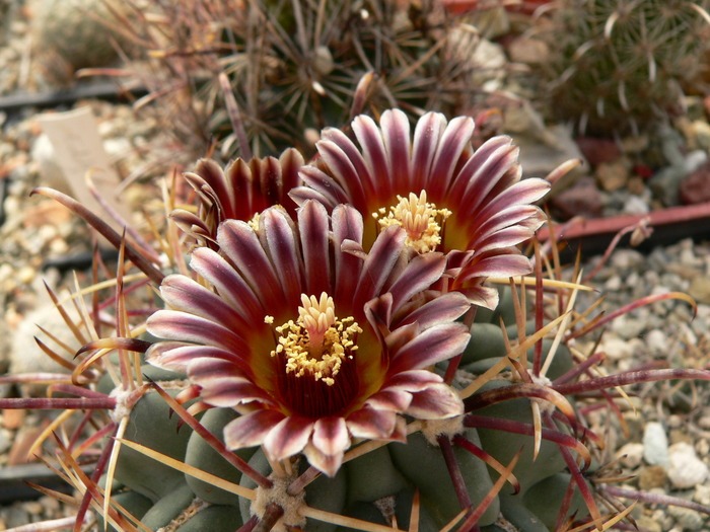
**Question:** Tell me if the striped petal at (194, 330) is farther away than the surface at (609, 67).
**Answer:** no

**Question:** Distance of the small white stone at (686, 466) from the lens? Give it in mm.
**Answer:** 225 millimetres

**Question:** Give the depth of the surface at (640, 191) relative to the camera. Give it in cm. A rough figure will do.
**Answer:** 30 centimetres

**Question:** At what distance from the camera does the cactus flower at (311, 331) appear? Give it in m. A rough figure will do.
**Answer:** 0.14 metres

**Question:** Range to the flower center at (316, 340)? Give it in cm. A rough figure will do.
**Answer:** 14 centimetres

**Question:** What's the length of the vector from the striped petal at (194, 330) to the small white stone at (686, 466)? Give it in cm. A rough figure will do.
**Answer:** 13 centimetres

